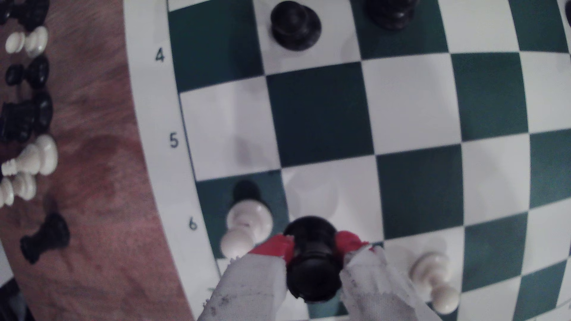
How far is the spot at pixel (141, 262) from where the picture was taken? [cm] 16 centimetres
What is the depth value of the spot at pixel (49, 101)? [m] 0.14 metres
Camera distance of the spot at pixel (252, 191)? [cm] 15 centimetres
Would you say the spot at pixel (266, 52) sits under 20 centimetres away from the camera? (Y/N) Y
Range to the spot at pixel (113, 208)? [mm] 154 millimetres
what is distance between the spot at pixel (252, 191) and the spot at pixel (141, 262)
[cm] 7 centimetres
